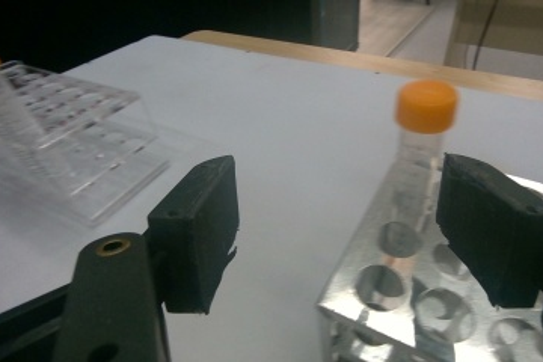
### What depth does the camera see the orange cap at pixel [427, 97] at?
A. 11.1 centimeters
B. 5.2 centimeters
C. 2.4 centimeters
A.

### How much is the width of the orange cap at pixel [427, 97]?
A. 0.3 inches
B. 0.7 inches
B.

